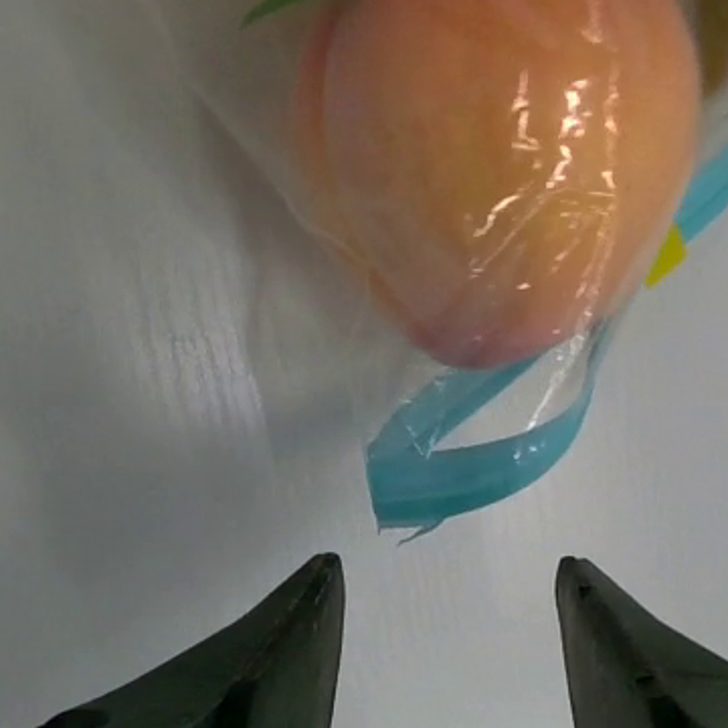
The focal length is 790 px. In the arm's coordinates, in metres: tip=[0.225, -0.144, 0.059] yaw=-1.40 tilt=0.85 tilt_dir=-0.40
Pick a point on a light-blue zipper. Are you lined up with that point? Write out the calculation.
Light-blue zipper: pixel (425, 482)
Spot straight below the gripper: (343, 523)
Offset right in the picture ≈ 0.001 m
Offset up in the picture ≈ 0.016 m
Picture right, in the arm's axes = (cos(yaw), sin(yaw)) = (cos(-1.40), sin(-1.40)) = (0.170, -0.985)
Picture up, in the arm's axes = (-sin(yaw), cos(yaw)) = (0.985, 0.170)
Move = offset right * picture right + offset up * picture up = 0.001 * (0.170, -0.985) + 0.016 * (0.985, 0.170) = (0.016, 0.002) m
Goal = tip + move = (0.225, -0.144) + (0.016, 0.002) = (0.241, -0.142) m
Length of the move = sqrt(0.016^2 + 0.002^2) = 0.016 m
Lined up (within 0.02 m)? 0.016 < 0.02, so yes
